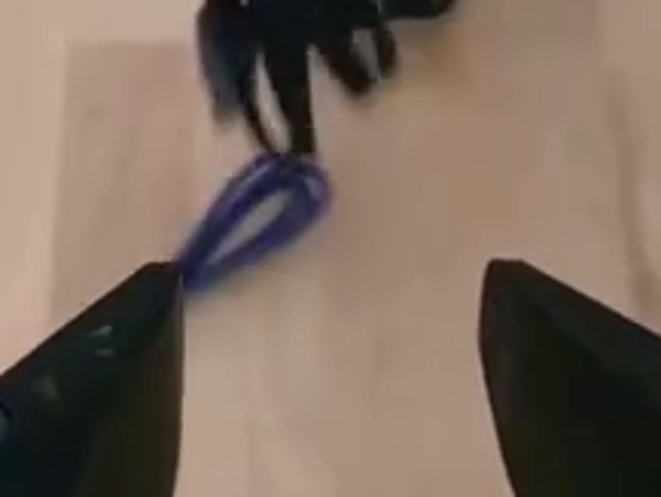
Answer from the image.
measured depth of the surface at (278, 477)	30.6 cm.
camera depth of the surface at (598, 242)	32.2 cm.
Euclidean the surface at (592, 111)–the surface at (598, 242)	4.5 cm.
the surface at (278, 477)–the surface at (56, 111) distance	14.7 cm.
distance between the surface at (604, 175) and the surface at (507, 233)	3.7 cm.
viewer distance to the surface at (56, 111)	34.2 cm.
